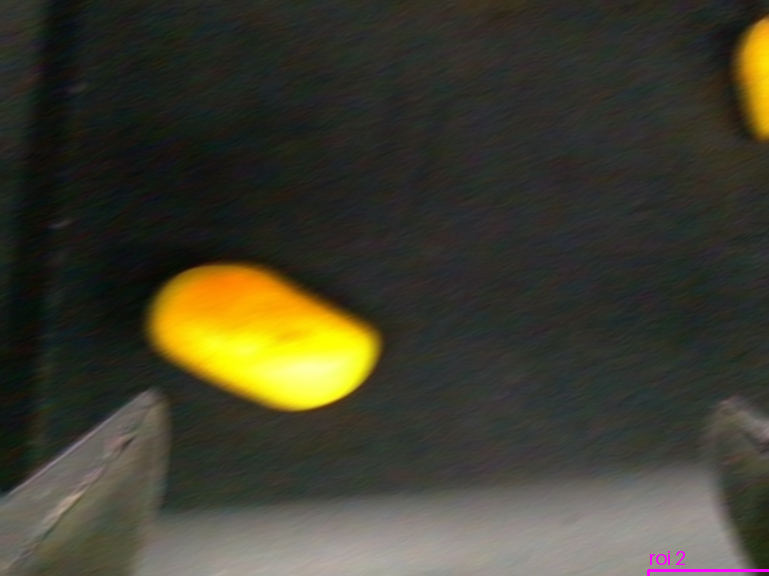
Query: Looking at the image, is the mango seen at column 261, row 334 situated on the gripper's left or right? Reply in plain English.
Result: Pretty sure it's left.
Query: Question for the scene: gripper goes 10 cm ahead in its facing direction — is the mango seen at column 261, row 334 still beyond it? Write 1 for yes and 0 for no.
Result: 1
